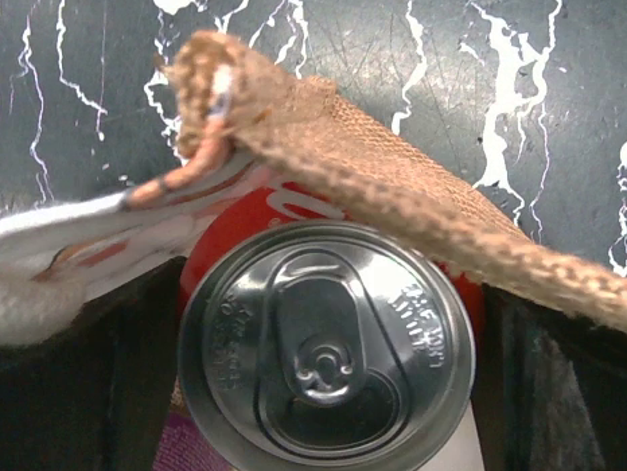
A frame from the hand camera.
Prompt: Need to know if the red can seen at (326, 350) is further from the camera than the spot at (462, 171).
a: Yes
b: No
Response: b

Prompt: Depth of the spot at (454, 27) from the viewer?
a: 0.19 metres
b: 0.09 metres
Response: a

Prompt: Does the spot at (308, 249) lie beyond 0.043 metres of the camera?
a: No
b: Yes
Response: b

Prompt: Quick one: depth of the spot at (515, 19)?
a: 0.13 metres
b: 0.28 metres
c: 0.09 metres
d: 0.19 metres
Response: d

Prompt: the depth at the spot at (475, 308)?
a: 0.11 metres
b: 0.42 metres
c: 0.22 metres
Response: a

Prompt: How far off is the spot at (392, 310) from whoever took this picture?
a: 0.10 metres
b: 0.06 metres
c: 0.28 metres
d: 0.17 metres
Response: a

